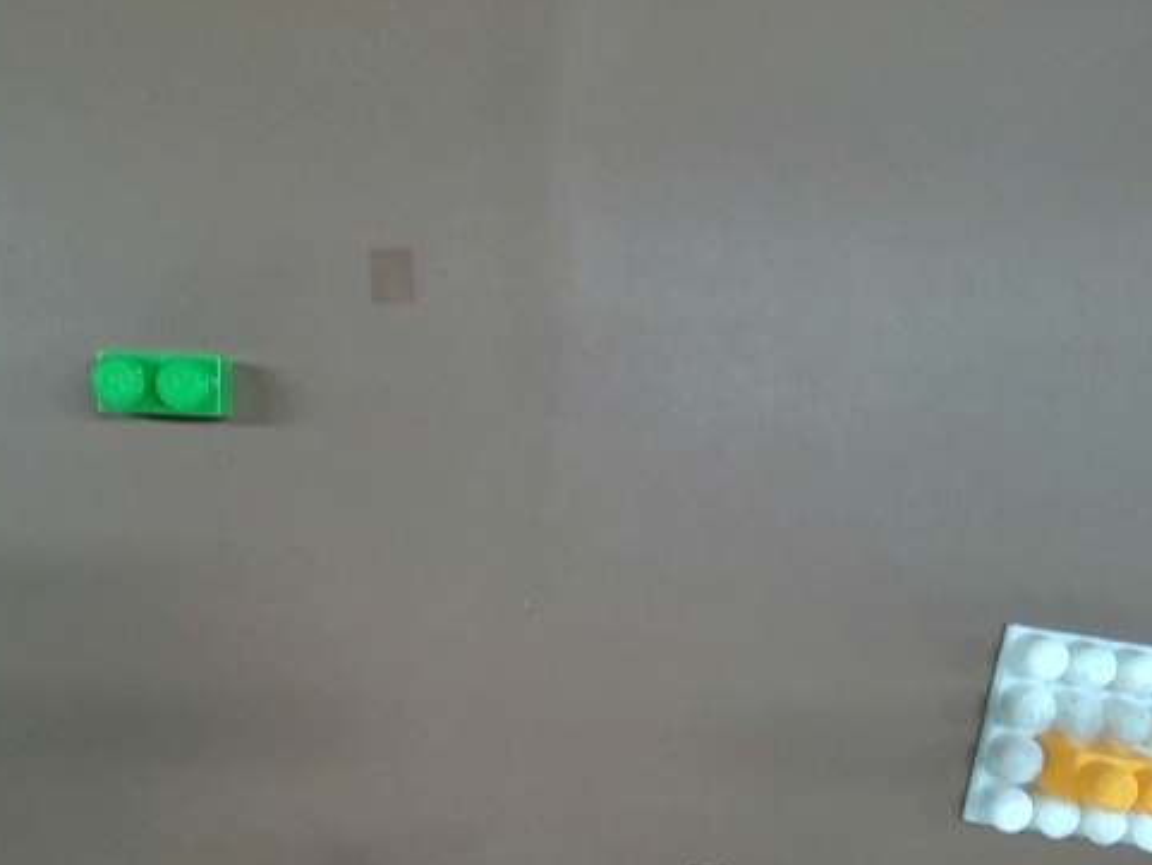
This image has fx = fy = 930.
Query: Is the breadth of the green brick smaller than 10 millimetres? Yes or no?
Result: No
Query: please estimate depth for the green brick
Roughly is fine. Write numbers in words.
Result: Four hundred seventy-three millimetres
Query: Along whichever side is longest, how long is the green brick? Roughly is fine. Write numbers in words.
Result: Sixty-eight millimetres
